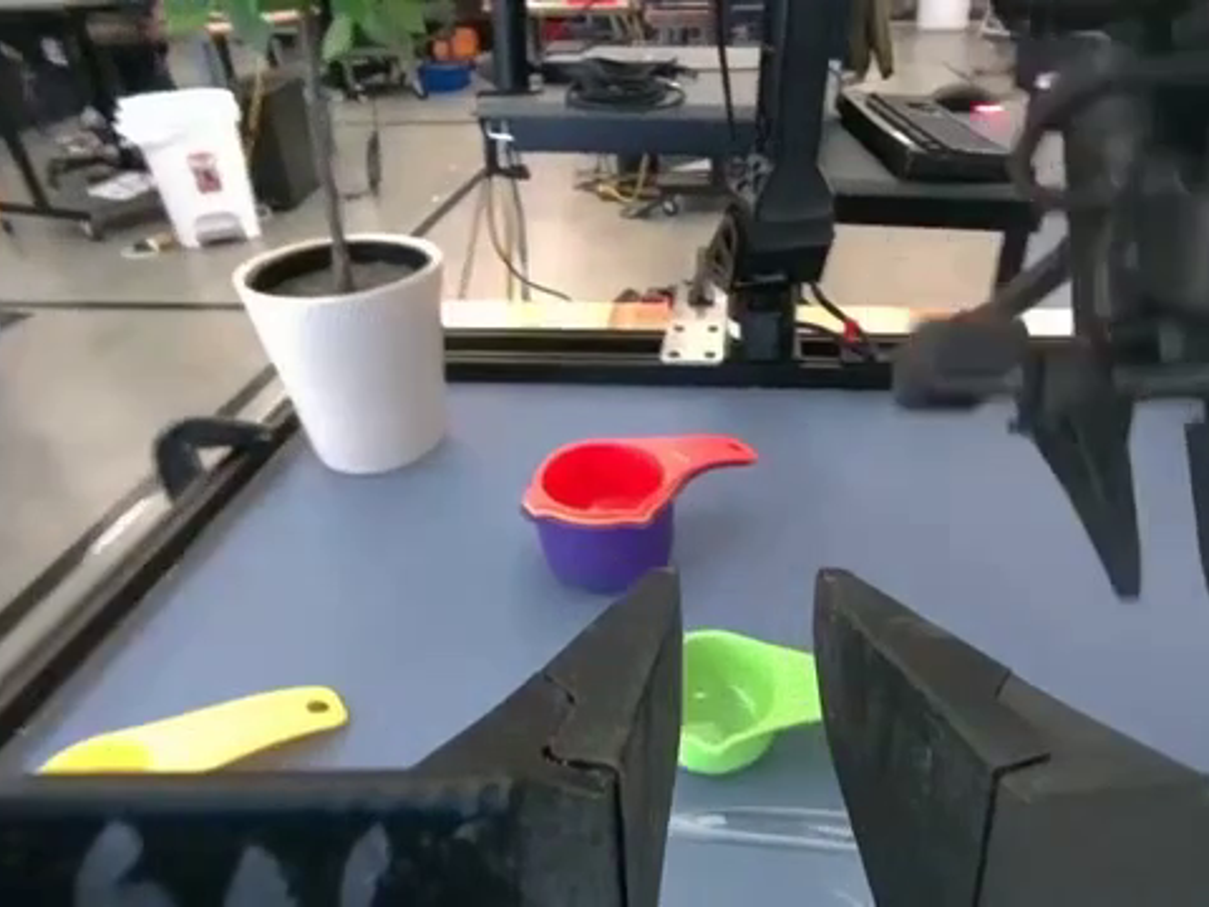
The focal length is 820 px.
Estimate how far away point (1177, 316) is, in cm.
26.5
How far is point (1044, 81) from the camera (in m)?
0.32
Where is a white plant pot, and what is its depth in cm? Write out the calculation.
Pixel: (351, 343)
Edge pixels: (267, 356), (441, 352)
Apparent size = √((441 − 267)² + (356 − 352)²) = 174 px
Actual size ≈ 10.9 cm
Distance = focal length × actual size ÷ apparent size = 820 × 10.9 ÷ 174 = 51.4 cm
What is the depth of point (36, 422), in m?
2.36
